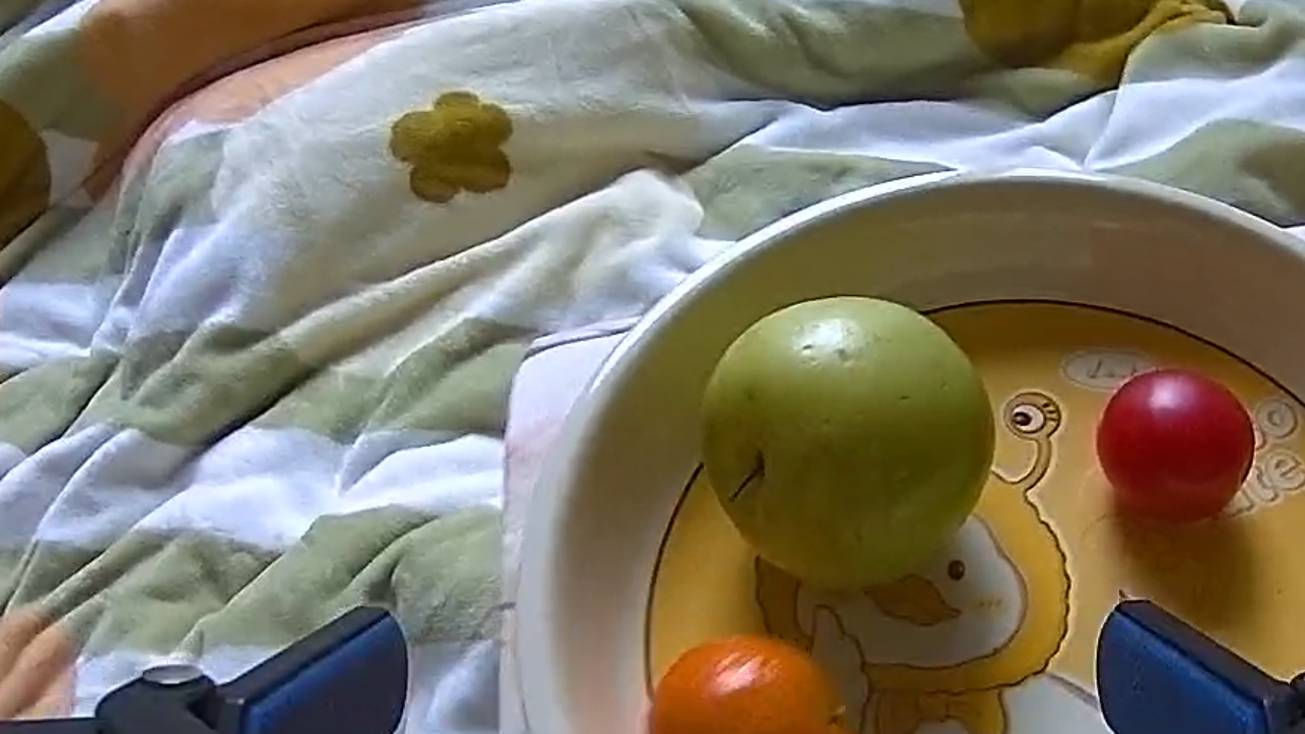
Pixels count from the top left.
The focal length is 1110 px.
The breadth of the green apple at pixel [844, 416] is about 5 cm.
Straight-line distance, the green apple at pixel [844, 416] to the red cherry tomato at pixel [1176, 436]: 7 cm.
